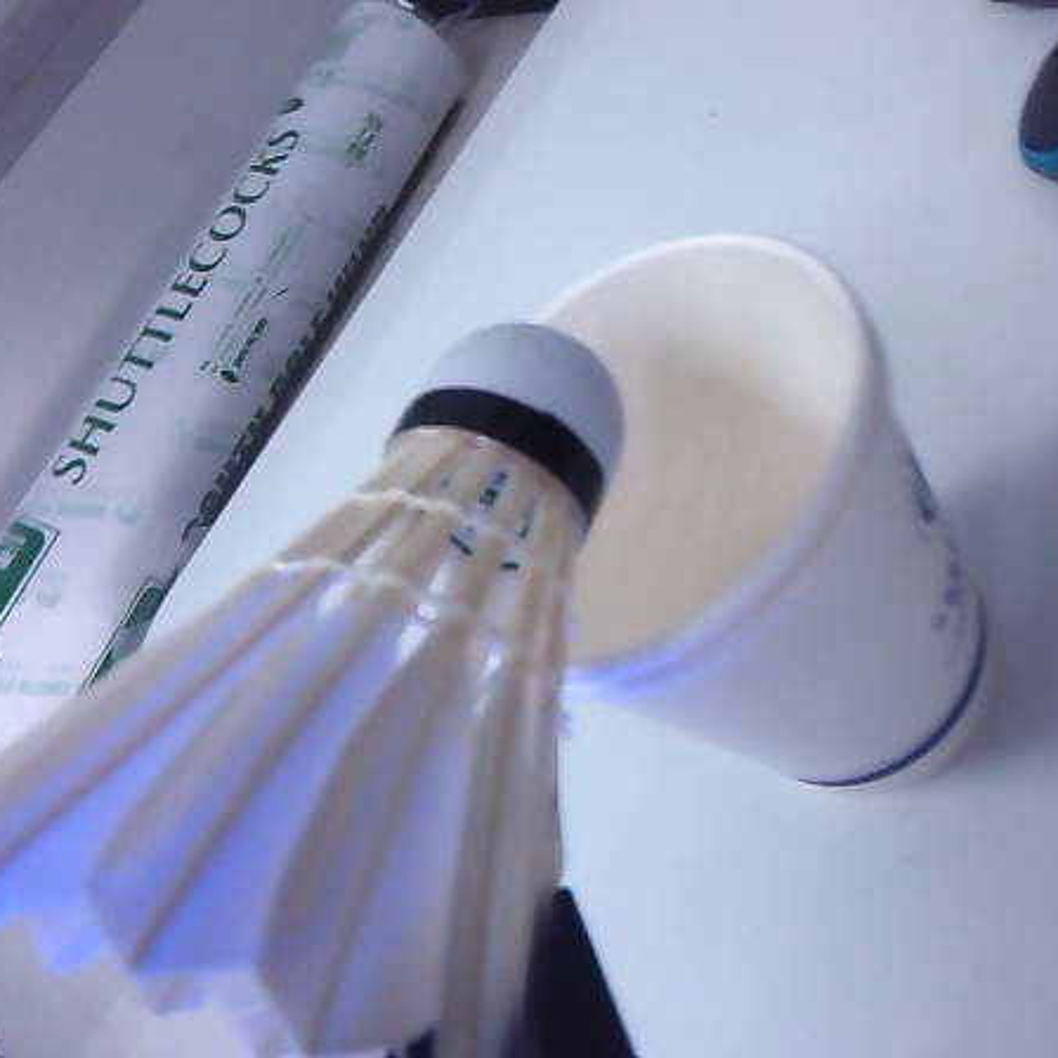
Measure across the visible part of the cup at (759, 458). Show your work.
True span ≈ 9.2 cm
Edges: (739, 236), (788, 775)
Span in pixels = √((788 − 739)² + (775 − 236)²) = 541 px
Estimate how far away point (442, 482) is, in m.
0.10
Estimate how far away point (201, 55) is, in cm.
55.6
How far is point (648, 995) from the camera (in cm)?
20.7
